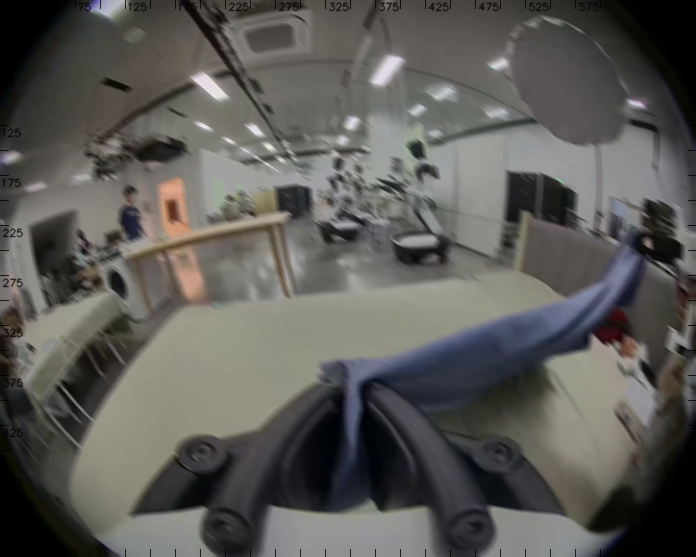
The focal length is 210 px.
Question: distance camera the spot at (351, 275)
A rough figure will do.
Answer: 2.3 m

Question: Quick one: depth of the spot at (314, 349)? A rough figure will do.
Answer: 0.6 m

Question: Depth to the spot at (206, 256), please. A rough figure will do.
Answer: 3.9 m

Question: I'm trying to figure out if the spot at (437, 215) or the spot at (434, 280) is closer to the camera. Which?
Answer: the spot at (434, 280)

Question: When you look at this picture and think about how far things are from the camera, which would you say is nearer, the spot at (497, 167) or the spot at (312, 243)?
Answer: the spot at (497, 167)

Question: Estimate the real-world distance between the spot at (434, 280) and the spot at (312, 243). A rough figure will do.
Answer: 2.5 m

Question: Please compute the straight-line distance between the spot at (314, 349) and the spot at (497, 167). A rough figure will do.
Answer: 2.9 m

